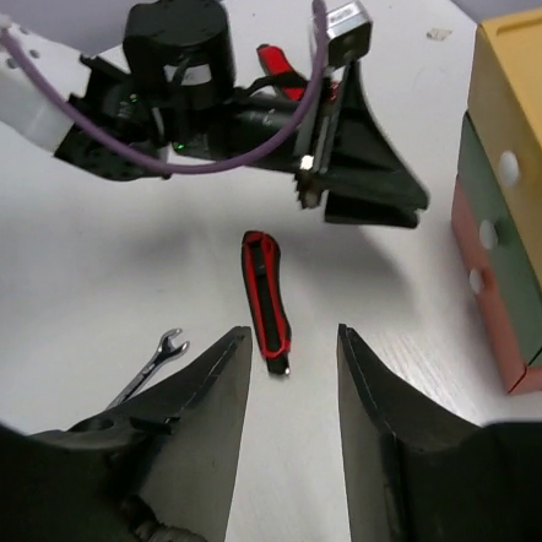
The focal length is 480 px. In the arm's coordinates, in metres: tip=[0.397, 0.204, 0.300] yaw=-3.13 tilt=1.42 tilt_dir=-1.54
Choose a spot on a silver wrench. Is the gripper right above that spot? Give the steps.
Silver wrench: pixel (168, 351)
Going straight down, the gripper lands at: (352, 478)
Gap right in the image ≈ -0.175 m
Gap up in the image ≈ 0.119 m
Image right, in the arm's axes = (cos(yaw), sin(yaw)) = (cos(-3.13), sin(-3.13)) = (-1.000, -0.012)
Image up, in the arm's axes = (-sin(yaw), cos(yaw)) = (0.012, -1.000)
Move = gap right × image right + gap up × image up = -0.175 × (-1.000, -0.012) + 0.119 × (0.012, -1.000) = (0.176, -0.117) m
New position = tip + move = (0.397, 0.204) + (0.176, -0.117) = (0.573, 0.087) m
Distance to move = √(0.176² + (-0.117)²) = 0.211 m
Lined up (within 0.02 m)? 0.211 ≥ 0.02, so no
